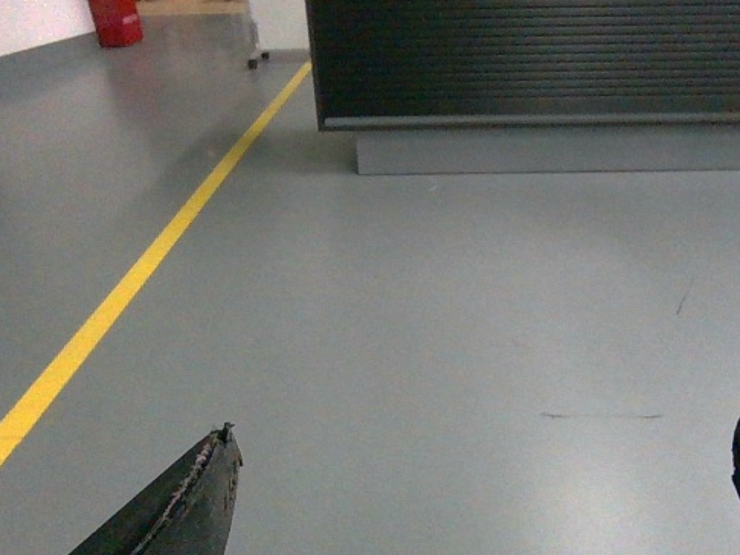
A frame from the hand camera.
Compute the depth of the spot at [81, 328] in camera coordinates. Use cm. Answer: 115.5 centimeters or so.
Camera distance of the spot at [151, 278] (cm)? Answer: 129.7 centimeters or so.
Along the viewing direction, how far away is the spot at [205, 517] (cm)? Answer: That's 8.8 centimeters.
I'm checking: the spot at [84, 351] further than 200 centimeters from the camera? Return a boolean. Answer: False
